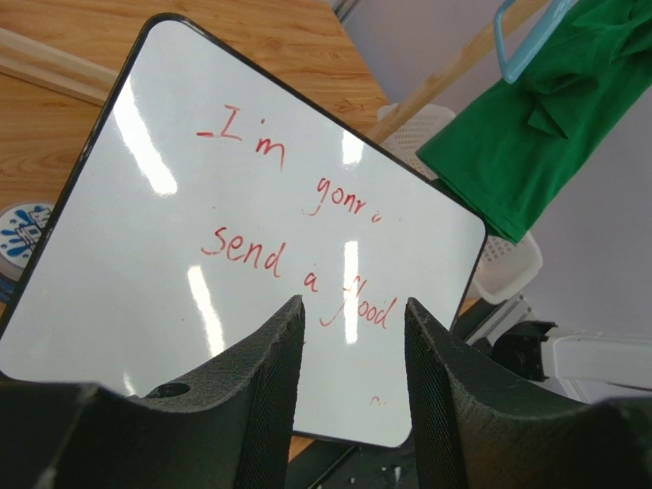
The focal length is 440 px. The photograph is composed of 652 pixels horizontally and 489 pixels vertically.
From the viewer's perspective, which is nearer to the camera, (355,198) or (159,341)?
(159,341)

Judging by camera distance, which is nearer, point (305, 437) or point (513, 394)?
point (513, 394)

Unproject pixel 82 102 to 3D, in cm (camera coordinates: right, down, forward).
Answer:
(-26.5, -15.5, 49.9)

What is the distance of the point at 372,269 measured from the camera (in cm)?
45.8

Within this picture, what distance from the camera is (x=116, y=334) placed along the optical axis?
0.347 meters

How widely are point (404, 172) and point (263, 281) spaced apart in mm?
186

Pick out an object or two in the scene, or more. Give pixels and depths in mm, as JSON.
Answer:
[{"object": "whiteboard", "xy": [354, 316], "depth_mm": 455}, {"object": "tape roll", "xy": [17, 239], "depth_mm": 334}, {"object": "shirt", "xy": [568, 112], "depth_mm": 456}]

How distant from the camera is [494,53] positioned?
810 millimetres

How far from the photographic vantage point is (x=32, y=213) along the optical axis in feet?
1.141

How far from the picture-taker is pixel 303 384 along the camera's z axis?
1.423 ft

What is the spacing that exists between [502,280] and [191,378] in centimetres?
73.2

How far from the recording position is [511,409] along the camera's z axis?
0.199 ft

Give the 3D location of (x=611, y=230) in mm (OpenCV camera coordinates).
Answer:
(501, -24, 735)

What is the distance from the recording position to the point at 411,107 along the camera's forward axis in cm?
55.1

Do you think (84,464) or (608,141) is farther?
(608,141)

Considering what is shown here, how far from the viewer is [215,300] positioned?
1.252 ft

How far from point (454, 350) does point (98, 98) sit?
0.522m

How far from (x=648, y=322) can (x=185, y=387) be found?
2.920 ft
